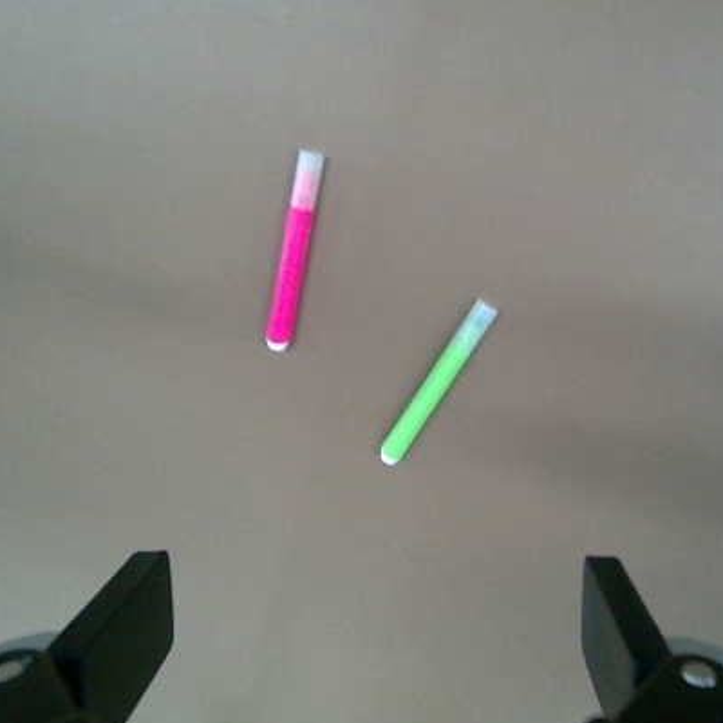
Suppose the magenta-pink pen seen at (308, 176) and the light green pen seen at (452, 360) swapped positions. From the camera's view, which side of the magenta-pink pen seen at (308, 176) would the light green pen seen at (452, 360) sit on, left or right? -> Left.
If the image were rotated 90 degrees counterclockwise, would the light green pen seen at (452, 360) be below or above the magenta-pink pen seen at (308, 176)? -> Above.
